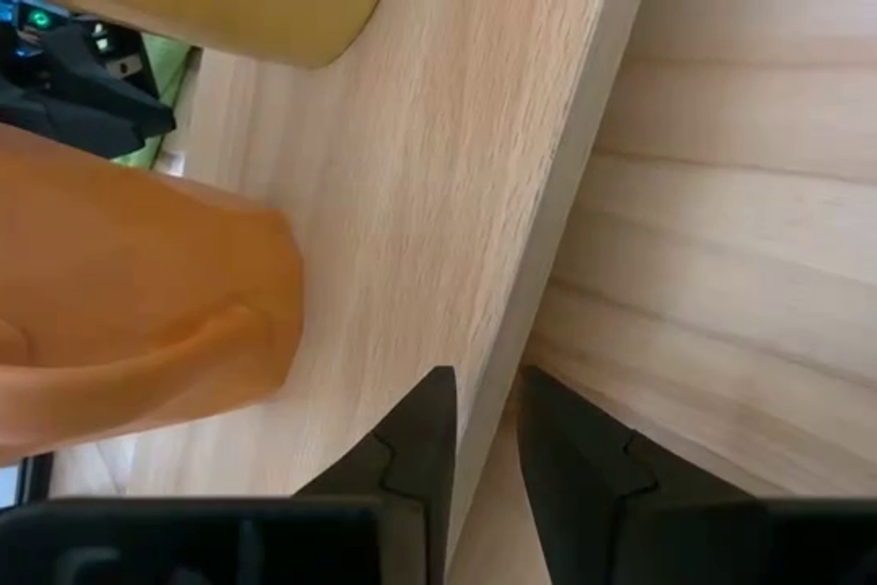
Operator: Swiping the yellow mug located at (x=293, y=31) toward the gripper: left or right, from the camera's view?
[a] left
[b] right
Robot: [b]
Operator: From the middle of the image, which direction, left or right, should a sideways sweep go so that it reaches the border having never met the yellow mug located at (x=293, y=31)?
[a] right
[b] left
Robot: [a]
